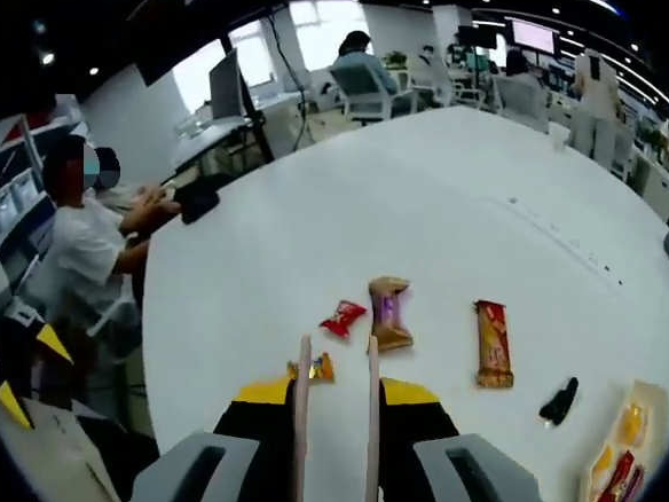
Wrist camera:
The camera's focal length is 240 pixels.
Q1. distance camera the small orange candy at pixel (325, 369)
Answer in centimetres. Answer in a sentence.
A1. In this image, the depth of the small orange candy at pixel (325, 369) is roughly 19.1 cm.

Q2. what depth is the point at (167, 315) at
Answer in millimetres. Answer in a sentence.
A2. The estimated depth of the point at (167, 315) from the camera is 283 mm.

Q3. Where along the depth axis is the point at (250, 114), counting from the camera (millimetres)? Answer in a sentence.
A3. The point at (250, 114) is at a depth of 700 mm.

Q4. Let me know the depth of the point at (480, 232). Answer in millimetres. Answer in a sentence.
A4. Along the camera's viewing axis, the point at (480, 232) is 278 mm out.

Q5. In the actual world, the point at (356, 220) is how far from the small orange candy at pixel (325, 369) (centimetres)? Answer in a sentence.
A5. The real-world distance between the point at (356, 220) and the small orange candy at pixel (325, 369) is approximately 21.0 cm.

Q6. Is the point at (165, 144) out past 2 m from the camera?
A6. Yes.

